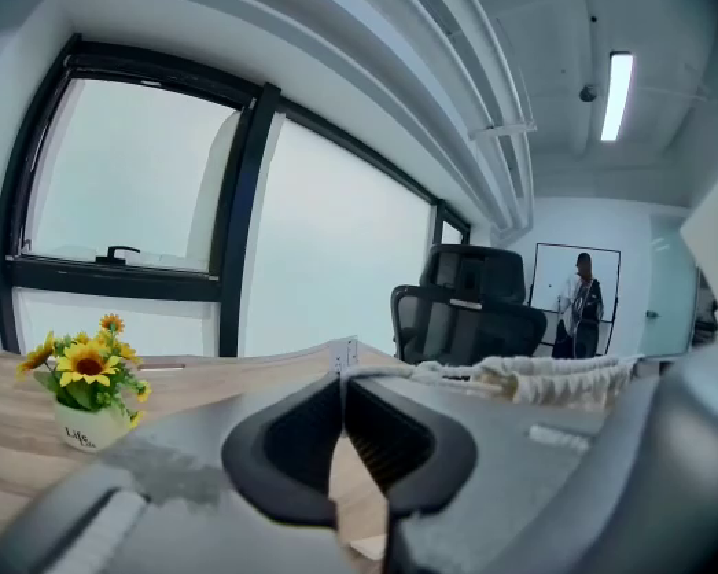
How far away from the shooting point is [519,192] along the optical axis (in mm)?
1702

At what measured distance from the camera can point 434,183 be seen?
1.449 m

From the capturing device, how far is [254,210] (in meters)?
0.761

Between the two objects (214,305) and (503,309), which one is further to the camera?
(214,305)

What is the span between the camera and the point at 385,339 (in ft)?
5.260

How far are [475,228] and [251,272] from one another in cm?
249.5

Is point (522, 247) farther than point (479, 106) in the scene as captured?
Yes

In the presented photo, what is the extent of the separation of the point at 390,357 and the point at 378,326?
2.478 feet

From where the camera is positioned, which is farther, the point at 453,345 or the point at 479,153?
the point at 479,153

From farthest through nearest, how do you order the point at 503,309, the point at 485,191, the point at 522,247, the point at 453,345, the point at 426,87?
the point at 522,247 → the point at 485,191 → the point at 426,87 → the point at 453,345 → the point at 503,309

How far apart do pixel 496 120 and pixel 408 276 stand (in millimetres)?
1251

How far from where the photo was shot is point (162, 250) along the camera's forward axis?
55.6 centimetres

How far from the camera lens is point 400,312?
759 millimetres

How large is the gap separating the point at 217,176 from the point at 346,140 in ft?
2.293

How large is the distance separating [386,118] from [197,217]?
94.1cm

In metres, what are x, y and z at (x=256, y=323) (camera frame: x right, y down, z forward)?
(-0.463, 0.174, 0.870)

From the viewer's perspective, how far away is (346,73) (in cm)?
57.6

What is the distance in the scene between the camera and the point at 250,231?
2.523 feet

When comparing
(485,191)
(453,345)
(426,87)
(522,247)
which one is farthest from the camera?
(522,247)

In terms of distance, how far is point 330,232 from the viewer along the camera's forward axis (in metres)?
1.067

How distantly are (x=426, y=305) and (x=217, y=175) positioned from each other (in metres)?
0.908

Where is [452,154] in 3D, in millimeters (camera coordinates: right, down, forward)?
(713, -955, 1300)

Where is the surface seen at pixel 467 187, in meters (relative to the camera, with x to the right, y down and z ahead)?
(0.940, -0.821, 1.559)
